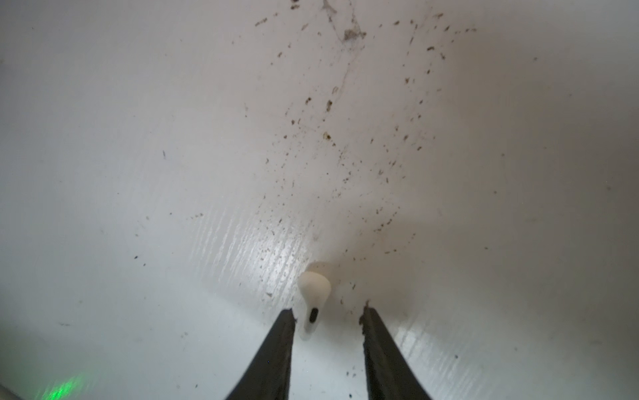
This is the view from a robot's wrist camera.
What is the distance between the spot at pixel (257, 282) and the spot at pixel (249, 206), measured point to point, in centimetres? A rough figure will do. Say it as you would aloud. Four centimetres.
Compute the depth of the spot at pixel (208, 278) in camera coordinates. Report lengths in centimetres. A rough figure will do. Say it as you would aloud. Twelve centimetres.
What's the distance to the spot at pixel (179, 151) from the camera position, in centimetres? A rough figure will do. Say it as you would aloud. Twelve centimetres.
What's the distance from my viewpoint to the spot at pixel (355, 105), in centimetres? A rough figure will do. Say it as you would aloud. Eleven centimetres.
